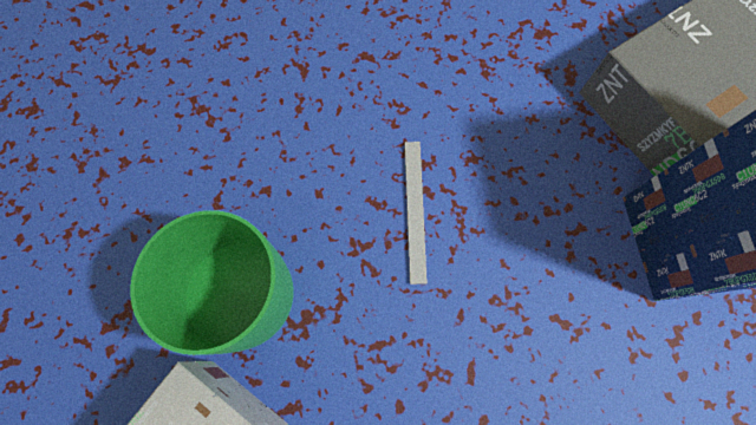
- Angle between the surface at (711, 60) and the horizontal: 0 deg
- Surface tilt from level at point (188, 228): 89 deg
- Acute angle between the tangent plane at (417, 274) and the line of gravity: 90 deg
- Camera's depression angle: 73 deg
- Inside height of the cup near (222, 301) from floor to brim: 6 cm
